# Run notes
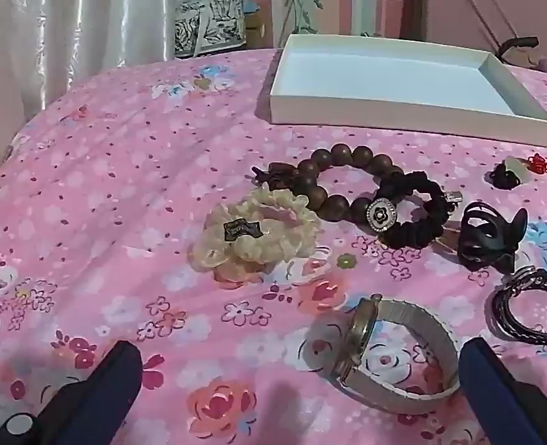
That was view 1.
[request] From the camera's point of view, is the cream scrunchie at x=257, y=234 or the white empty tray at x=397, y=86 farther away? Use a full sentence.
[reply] Between the white empty tray at x=397, y=86 and the cream scrunchie at x=257, y=234, the greater distance from the camera belongs to the white empty tray.
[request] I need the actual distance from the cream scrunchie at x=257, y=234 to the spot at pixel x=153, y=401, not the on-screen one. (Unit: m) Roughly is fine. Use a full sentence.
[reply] Taking depth into account, the cream scrunchie at x=257, y=234 and the spot at pixel x=153, y=401 are 0.13 metres apart.
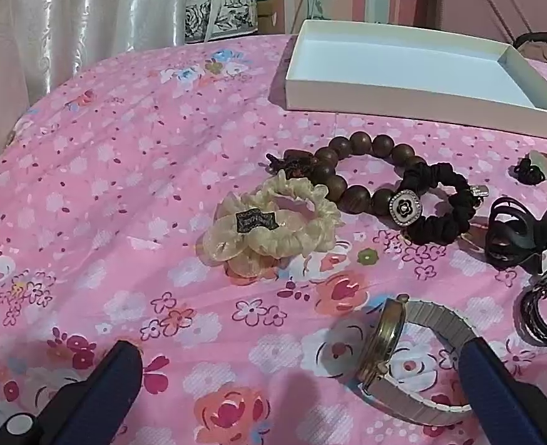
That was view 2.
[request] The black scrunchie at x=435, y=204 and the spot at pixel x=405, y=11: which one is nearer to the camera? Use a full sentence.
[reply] Of the black scrunchie at x=435, y=204 and the spot at pixel x=405, y=11, nearest the camera position is the black scrunchie at x=435, y=204.
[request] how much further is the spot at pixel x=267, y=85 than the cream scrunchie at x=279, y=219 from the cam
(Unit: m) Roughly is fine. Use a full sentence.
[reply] From the camera, the spot at pixel x=267, y=85 is more distant than the cream scrunchie at x=279, y=219 by 0.17 metres.
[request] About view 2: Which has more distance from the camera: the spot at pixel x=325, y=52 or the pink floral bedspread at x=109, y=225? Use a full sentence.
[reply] Checking the pink floral bedspread at x=109, y=225 against the spot at pixel x=325, y=52, the farther from the camera turns out to be the spot at pixel x=325, y=52.
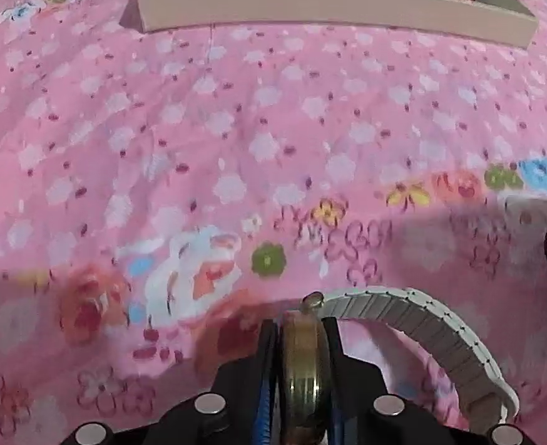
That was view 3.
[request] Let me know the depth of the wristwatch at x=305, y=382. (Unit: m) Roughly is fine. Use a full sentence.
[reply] The wristwatch at x=305, y=382 is at a depth of 0.09 metres.
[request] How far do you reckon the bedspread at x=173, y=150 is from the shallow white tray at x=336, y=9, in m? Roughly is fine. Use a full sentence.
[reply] A string stretched from the bedspread at x=173, y=150 to the shallow white tray at x=336, y=9 would measure 0.16 metres.
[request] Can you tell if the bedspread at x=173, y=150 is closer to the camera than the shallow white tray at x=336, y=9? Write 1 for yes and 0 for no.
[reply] 1
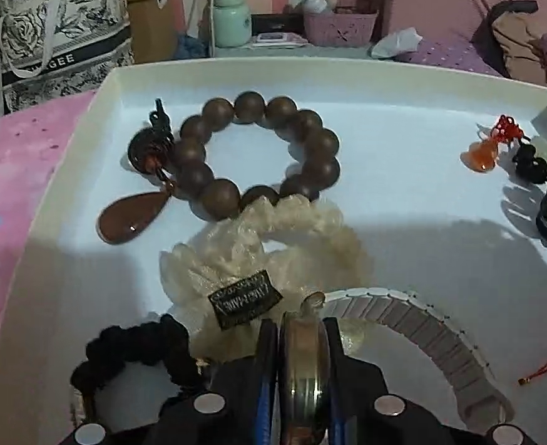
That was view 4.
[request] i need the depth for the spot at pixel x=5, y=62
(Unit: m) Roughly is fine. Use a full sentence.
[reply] The depth of the spot at pixel x=5, y=62 is 0.52 metres.
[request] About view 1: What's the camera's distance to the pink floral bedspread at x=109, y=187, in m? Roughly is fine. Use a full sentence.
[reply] The camera is separated from the pink floral bedspread at x=109, y=187 by 0.33 metres.
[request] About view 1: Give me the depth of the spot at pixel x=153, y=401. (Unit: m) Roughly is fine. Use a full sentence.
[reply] The distance from the camera to the spot at pixel x=153, y=401 is 0.19 metres.
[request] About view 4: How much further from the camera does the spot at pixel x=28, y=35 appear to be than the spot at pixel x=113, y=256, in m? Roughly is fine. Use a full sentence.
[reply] The depth gap between the spot at pixel x=113, y=256 and the farther spot at pixel x=28, y=35 is 0.33 metres.
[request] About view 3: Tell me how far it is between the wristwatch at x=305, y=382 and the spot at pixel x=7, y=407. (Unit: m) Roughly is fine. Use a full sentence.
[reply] The segment joining the wristwatch at x=305, y=382 and the spot at pixel x=7, y=407 has a length of 0.12 metres.
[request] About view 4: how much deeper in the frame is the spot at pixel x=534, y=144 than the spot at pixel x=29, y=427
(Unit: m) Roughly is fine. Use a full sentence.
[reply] With the spot at pixel x=29, y=427 set to zero depth, the spot at pixel x=534, y=144 sits at 0.10 metres.
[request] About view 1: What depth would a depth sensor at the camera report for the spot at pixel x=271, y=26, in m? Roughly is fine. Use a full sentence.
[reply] The z-distance from the camera to the spot at pixel x=271, y=26 is 1.29 metres.
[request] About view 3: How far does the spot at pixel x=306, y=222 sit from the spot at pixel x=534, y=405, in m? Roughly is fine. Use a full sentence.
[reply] The vector from the spot at pixel x=534, y=405 to the spot at pixel x=306, y=222 has a length of 0.12 metres.
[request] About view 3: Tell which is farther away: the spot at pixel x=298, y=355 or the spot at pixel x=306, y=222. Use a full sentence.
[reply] Ranking the spot at pixel x=298, y=355 and the spot at pixel x=306, y=222 by depth, the farther comes out as the spot at pixel x=306, y=222.
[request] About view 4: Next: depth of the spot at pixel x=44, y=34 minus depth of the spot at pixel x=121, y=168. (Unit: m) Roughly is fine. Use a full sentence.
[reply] The additional distance from the camera to the spot at pixel x=44, y=34, beyond the spot at pixel x=121, y=168, is 0.29 metres.
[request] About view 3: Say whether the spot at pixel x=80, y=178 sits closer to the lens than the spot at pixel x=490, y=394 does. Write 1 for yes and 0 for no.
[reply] 0
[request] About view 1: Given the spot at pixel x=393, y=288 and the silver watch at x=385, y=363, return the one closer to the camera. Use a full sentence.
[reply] The spot at pixel x=393, y=288 and the silver watch at x=385, y=363 differ in depth, and the closer of them is the silver watch at x=385, y=363.
